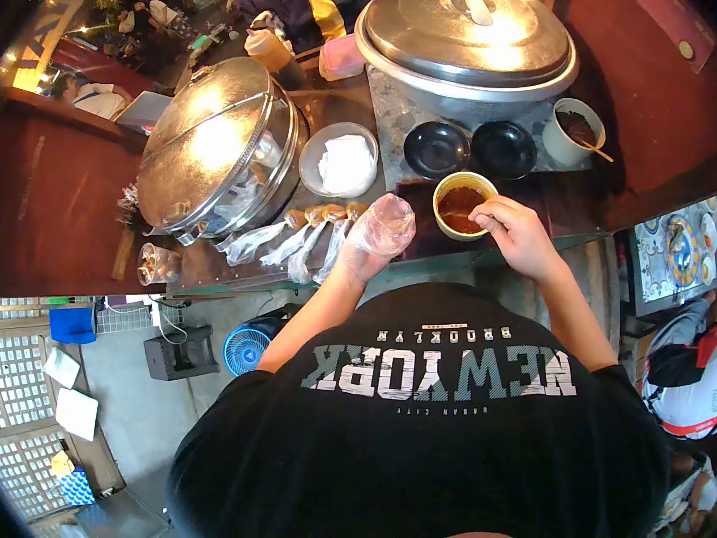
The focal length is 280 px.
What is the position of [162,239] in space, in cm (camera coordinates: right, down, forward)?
(-54.3, -8.8, 62.2)

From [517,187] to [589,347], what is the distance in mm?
322

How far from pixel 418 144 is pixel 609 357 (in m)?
0.467

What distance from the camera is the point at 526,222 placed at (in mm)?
272

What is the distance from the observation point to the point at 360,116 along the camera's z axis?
534mm

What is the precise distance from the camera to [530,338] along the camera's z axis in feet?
0.641

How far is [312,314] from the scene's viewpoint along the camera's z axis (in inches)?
16.04

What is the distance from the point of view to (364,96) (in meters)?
0.529

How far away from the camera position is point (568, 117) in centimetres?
34.3

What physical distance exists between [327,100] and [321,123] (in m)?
0.064

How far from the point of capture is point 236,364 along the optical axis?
0.892 meters

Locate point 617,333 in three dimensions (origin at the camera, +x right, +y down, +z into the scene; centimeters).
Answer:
(78.8, 18.6, 54.4)

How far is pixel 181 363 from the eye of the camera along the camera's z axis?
1.523 meters

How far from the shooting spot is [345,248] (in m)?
0.420

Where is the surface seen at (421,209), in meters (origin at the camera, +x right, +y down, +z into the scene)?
(0.117, -0.112, 0.498)

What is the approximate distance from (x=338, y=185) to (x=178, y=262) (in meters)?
0.501

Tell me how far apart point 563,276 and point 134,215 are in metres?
0.945

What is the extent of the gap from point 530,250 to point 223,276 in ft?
2.041
